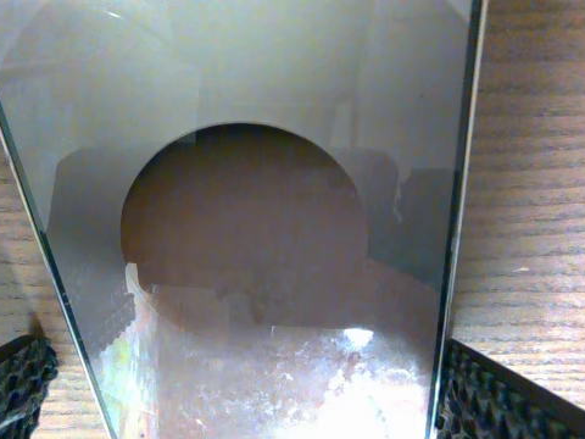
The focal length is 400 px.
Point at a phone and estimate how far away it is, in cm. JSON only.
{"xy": [235, 133], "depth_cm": 7.2}
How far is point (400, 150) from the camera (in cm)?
7.4
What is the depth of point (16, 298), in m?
0.089
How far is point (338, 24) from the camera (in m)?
0.066
